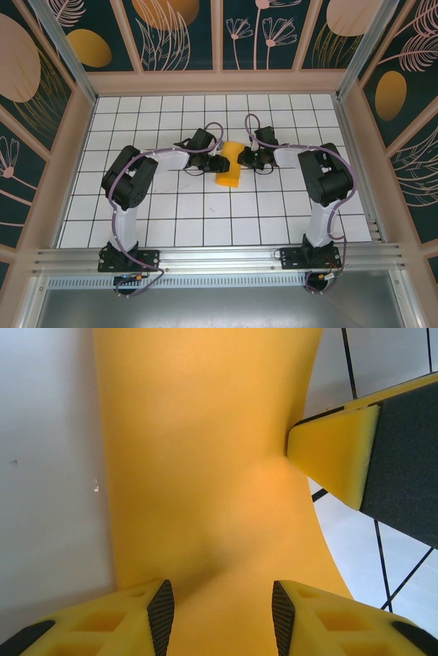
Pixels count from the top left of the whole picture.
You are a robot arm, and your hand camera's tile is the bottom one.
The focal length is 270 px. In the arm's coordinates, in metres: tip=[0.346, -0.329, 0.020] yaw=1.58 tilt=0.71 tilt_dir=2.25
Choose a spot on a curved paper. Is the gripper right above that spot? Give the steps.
Curved paper: pixel (204, 451)
Spot straight below the gripper: (205, 582)
Gap right in the picture: about -0.002 m
Gap up in the picture: about 0.050 m
Picture right, in the arm's axes = (cos(yaw), sin(yaw)) = (cos(1.58), sin(1.58)) = (-0.009, 1.000)
Picture up, in the arm's axes = (-sin(yaw), cos(yaw)) = (-1.000, -0.009)
Move = gap right * picture right + gap up * picture up = -0.002 * (-0.009, 1.000) + 0.050 * (-1.000, -0.009) = (-0.050, -0.002) m
Goal = tip + move = (0.346, -0.329) + (-0.050, -0.002) = (0.296, -0.331) m
Length of the move = sqrt((-0.050)^2 + (-0.002)^2) = 0.050 m
Lined up (within 0.02 m)? 0.050 >= 0.02, so no
